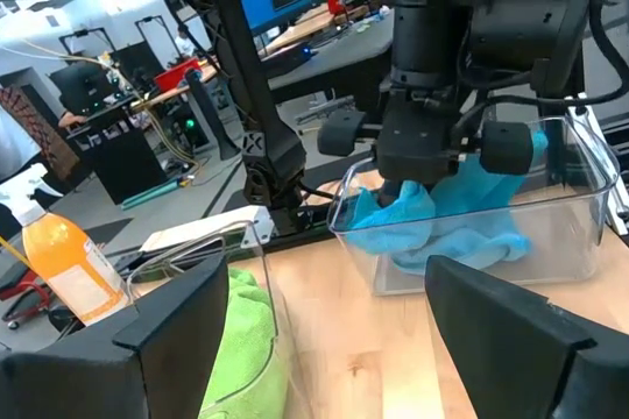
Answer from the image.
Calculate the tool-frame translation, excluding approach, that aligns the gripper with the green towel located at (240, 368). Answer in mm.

left 56 mm, then down 178 mm

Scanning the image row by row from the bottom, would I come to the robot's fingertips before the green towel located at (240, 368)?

no

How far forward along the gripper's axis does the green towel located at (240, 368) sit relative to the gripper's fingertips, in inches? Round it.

6 in

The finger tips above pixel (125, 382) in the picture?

yes

